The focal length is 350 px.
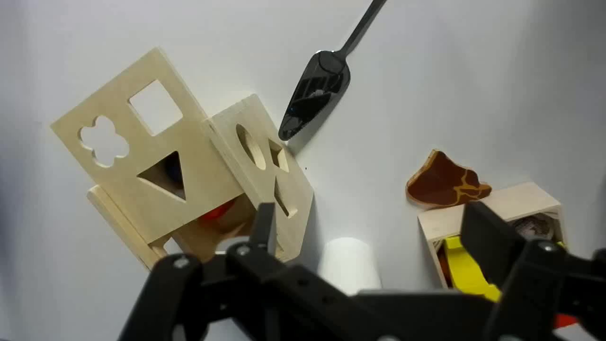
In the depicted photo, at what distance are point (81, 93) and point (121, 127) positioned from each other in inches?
7.61

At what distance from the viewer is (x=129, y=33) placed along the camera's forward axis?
0.396m

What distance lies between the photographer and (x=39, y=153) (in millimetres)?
463

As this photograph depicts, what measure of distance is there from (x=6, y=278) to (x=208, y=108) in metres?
0.454

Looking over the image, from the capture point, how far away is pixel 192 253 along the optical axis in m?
0.379

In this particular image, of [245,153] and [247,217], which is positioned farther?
[247,217]

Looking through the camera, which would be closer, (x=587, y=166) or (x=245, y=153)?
(x=245, y=153)

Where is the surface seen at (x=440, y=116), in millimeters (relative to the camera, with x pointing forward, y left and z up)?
(380, -148, 61)

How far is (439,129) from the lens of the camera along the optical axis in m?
0.384

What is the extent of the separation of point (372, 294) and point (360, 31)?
1.061 feet

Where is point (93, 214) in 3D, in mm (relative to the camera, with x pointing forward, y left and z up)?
(490, 299, -59)

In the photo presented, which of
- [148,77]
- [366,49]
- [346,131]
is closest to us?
[148,77]

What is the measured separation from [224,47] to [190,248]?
0.226 metres

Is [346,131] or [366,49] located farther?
[346,131]

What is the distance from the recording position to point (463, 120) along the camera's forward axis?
37.7 centimetres

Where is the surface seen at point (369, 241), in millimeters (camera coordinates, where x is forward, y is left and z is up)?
(446, -82, -89)

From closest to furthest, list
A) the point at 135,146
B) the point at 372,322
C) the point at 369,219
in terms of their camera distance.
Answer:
1. the point at 372,322
2. the point at 135,146
3. the point at 369,219

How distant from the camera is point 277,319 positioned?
9.7 cm

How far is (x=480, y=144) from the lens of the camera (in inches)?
15.09

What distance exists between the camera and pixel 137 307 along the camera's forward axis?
0.090 m

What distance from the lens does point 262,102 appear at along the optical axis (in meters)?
0.404

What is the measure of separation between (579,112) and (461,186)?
135 millimetres

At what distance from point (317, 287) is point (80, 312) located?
62.9 centimetres
